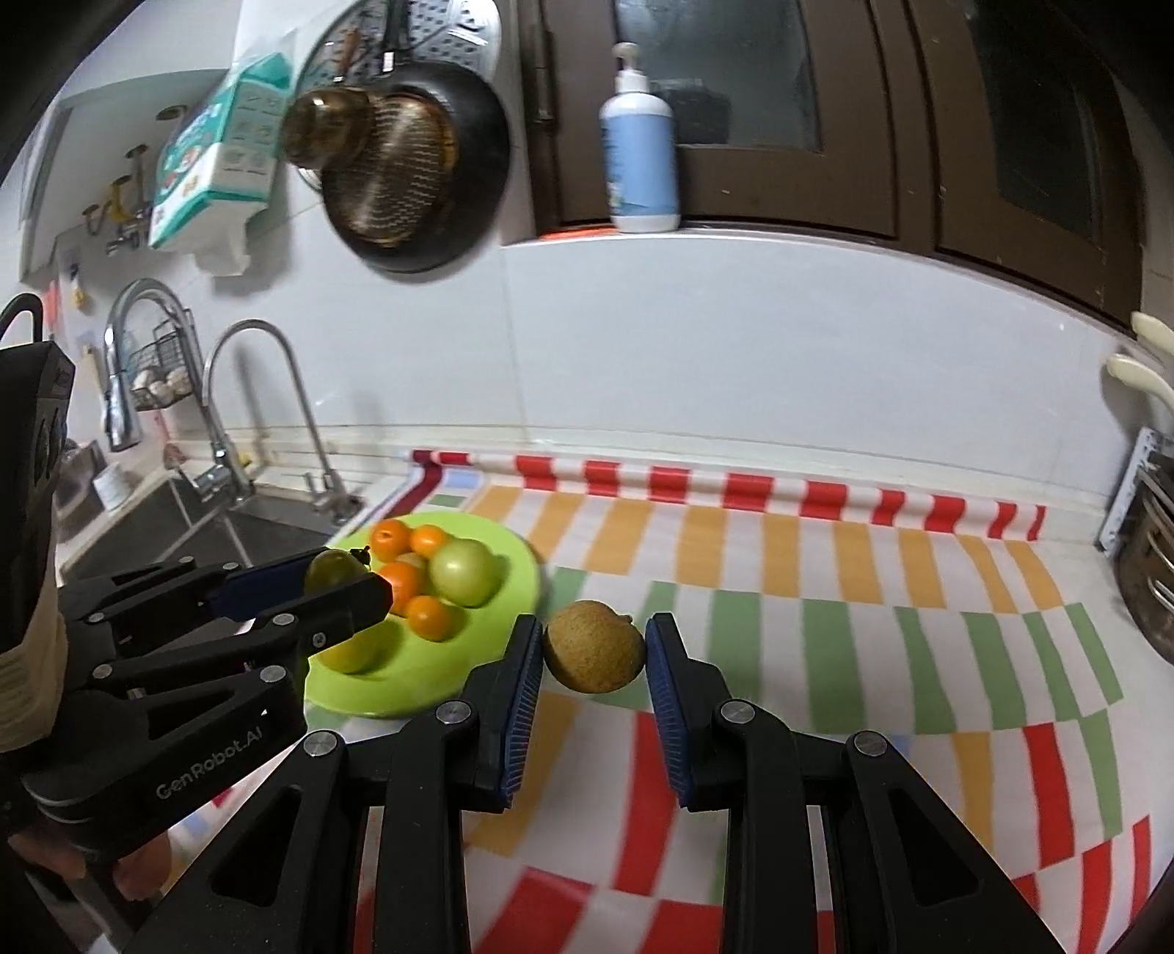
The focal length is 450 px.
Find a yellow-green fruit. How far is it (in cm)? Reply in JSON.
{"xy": [593, 647], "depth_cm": 11.1}
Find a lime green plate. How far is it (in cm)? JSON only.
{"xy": [413, 674], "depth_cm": 27.0}
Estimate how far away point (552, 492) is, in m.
0.46
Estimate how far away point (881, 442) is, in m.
0.36
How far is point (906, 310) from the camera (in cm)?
28.6
